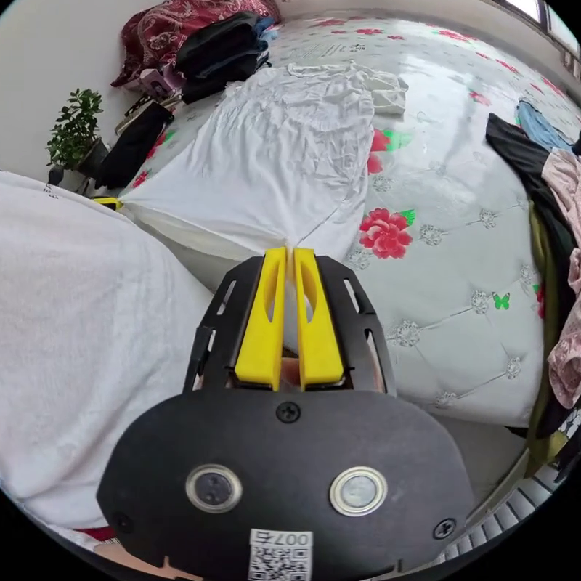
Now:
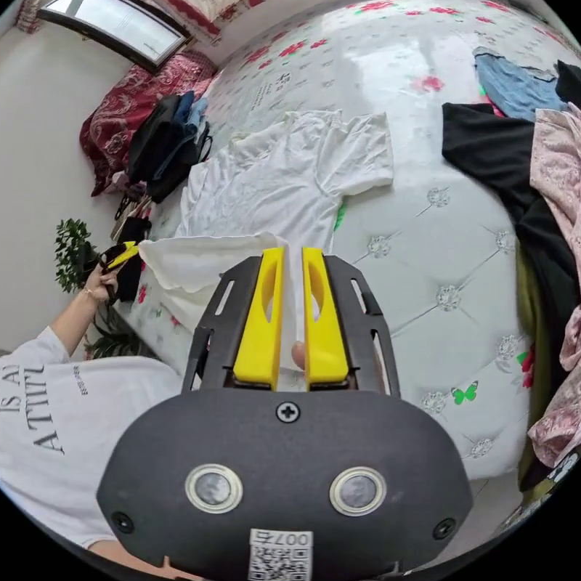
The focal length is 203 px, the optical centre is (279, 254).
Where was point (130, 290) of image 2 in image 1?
[123, 177]
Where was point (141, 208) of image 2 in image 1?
[166, 103]
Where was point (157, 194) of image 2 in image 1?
[192, 92]
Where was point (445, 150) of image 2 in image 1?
[486, 134]
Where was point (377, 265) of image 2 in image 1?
[433, 178]
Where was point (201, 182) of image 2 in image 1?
[254, 90]
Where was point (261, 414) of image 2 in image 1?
on the gripper
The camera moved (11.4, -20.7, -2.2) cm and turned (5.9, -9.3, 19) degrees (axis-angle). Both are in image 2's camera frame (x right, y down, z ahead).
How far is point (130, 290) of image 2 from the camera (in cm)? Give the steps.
Same point in image 1: (123, 177)
Lens distortion: too large to triangulate
Depth by eye ≈ 77.1 cm
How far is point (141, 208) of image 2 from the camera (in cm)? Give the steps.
Same point in image 1: (166, 103)
Lens distortion: too large to triangulate
Depth by eye ≈ 102.6 cm
